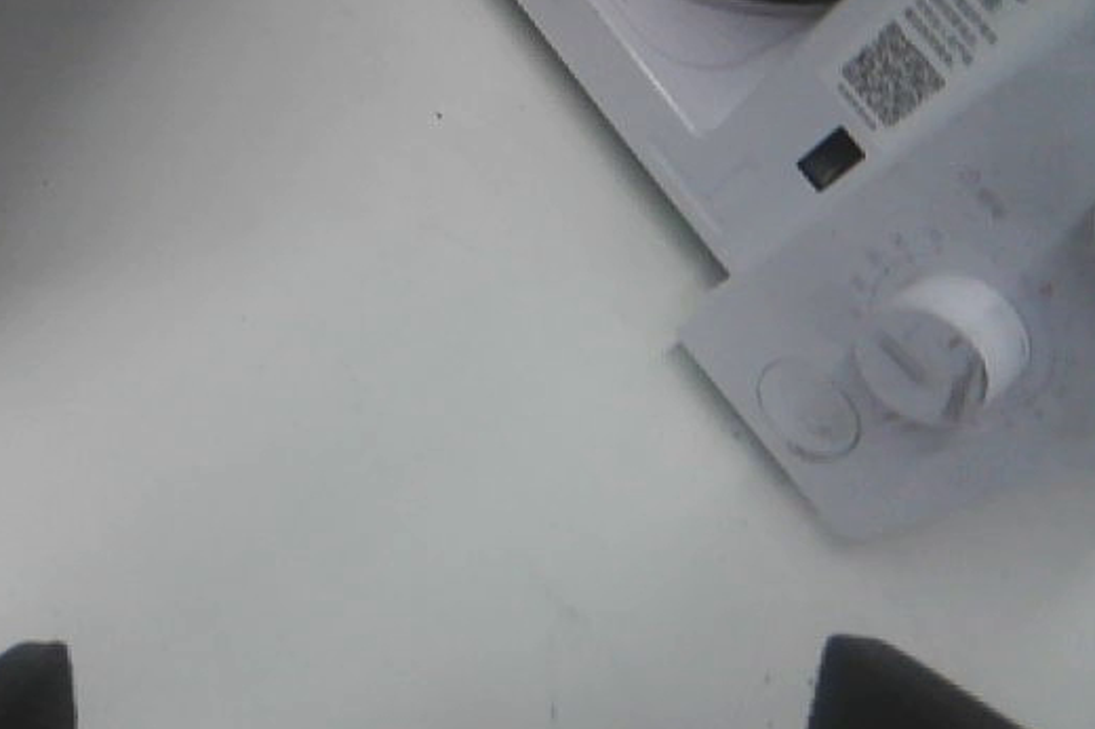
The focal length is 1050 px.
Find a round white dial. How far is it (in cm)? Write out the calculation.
Position in the image: (942, 350)
Edges: (876, 396), (1008, 302)
Size in pixels = √((1008 − 876)² + (396 − 302)²) = 162 px
Physical size ≈ 4.0 cm
Distance = focal length × physical size / size in pixels = 1050 × 4.0 / 162 = 25.9 cm
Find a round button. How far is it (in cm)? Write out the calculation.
Position in the image: (811, 414)
Edges: (765, 369), (849, 452)
Size in pixels = √((849 − 765)² + (452 − 369)²) = 118 px
Physical size ≈ 3.6 cm
Distance = focal length × physical size / size in pixels = 1050 × 3.6 / 118 = 32.0 cm
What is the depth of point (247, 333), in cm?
33.8
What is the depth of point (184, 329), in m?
0.333
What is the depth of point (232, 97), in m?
0.364
